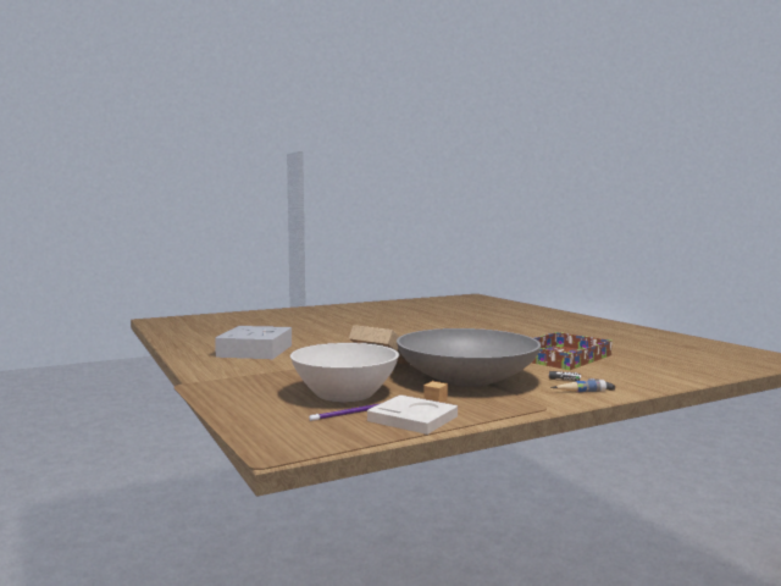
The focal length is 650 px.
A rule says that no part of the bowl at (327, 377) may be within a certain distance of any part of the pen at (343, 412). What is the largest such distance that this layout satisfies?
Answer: 3.1 cm
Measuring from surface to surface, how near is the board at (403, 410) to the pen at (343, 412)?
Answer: 0.6 cm
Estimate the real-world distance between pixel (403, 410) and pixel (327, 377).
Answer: 12.4 cm
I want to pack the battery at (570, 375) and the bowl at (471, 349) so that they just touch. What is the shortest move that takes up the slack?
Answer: 4.3 cm
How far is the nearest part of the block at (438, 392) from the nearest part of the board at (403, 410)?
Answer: 3.4 cm
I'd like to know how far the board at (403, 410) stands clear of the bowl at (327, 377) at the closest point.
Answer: 3.7 cm
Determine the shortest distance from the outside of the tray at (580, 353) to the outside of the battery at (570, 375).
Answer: 6.6 cm
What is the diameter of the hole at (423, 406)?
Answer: 4.1 cm
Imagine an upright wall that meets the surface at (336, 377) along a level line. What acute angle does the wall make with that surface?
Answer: 26°
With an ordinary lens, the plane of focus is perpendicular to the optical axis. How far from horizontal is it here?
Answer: 82°
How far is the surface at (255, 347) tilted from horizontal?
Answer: 90°
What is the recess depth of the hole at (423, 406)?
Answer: 0.4 cm
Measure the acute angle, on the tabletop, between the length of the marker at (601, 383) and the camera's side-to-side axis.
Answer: 9°
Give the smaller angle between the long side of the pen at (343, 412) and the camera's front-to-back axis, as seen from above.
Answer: 59°
